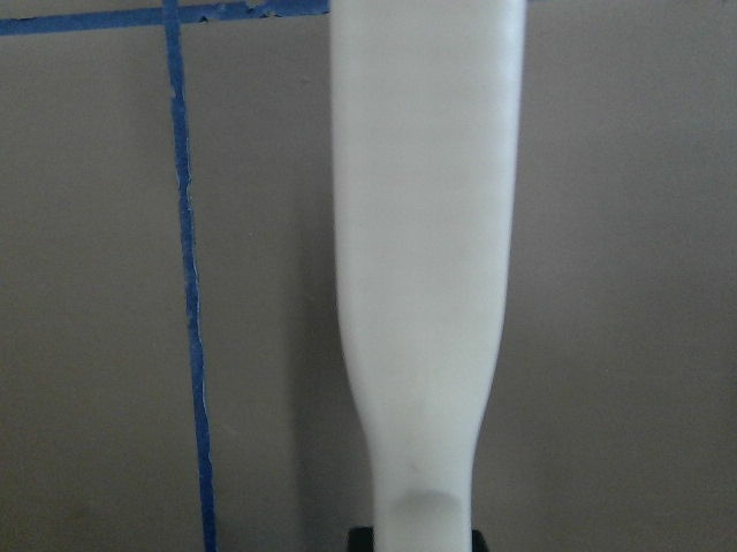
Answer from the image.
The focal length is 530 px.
Guess how far point (595, 484) is from the lens. (in millimetres)
~346 millimeters.

which one closer to camera, point (491, 222) or point (719, 41)?
Point (491, 222).

Tell me how far it is between point (157, 389) and point (491, 222). (in millimetres)
~308 millimeters.

What is the true 3D distance from point (719, 41) to point (526, 77) (millimetres)?
~106 millimeters.

what is distance of point (526, 77) to the camera
(in millimetres)
~310 millimeters.

how far point (7, 352) from point (25, 50)
(in millimetres)
~201 millimeters.

